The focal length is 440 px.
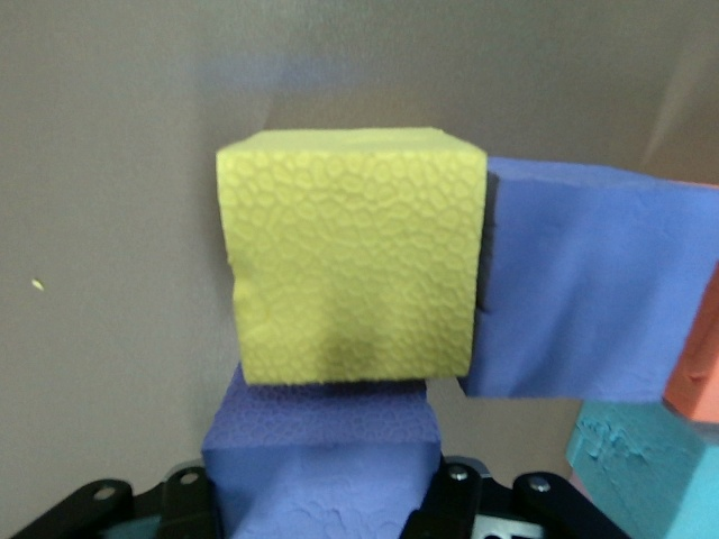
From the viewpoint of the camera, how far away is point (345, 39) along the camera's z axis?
13.9 cm

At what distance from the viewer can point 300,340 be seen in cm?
10.6

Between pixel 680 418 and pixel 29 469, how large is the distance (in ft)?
0.871

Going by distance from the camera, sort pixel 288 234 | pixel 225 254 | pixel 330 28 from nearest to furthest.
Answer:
1. pixel 288 234
2. pixel 330 28
3. pixel 225 254

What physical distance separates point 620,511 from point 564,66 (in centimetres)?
16.7

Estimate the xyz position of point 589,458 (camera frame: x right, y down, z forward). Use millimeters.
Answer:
(99, 82, 189)

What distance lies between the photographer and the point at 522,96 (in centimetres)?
14.7

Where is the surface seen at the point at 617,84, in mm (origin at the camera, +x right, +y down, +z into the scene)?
(87, -64, 147)

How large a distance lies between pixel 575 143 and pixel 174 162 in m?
0.141

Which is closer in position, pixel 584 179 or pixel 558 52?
pixel 584 179

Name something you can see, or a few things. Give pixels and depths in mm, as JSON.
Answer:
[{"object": "purple block", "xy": [324, 467], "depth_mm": 110}, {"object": "orange block", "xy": [695, 359], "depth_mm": 125}, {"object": "yellow block", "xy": [351, 256], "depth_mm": 99}]

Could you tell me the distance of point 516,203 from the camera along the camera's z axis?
0.326ft

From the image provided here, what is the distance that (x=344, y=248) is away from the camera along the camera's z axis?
98mm

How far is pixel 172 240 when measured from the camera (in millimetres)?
160

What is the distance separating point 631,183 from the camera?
10.2 centimetres

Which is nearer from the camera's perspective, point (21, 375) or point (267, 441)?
point (267, 441)

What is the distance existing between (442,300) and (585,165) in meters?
0.088

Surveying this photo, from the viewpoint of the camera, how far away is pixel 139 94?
142 millimetres
